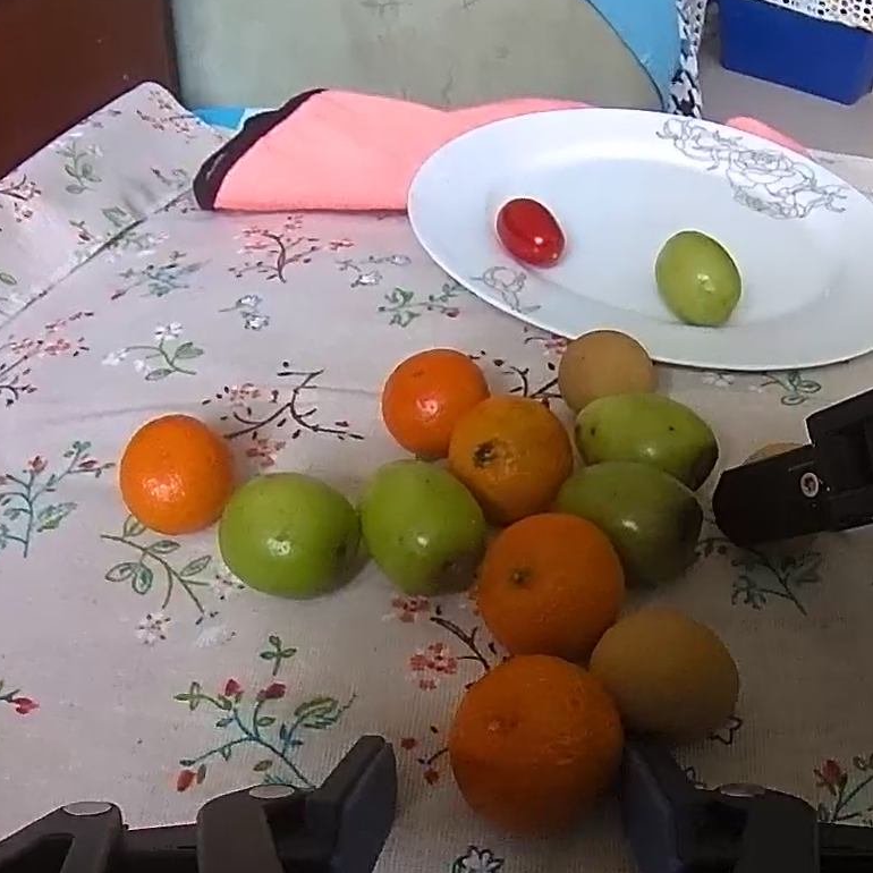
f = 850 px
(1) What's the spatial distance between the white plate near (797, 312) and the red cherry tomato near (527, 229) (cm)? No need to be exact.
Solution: I'd say 10 cm.
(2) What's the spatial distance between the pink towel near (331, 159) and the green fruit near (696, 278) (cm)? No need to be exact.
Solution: I'd say 17 cm.
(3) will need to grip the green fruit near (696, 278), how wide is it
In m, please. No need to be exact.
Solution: About 0.03 m.
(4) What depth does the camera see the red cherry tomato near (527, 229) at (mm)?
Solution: I'd estimate 283 mm.
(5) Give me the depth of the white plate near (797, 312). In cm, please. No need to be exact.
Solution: 29 cm from the camera.
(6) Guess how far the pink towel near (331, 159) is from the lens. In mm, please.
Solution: The camera is 331 mm from the pink towel near (331, 159).
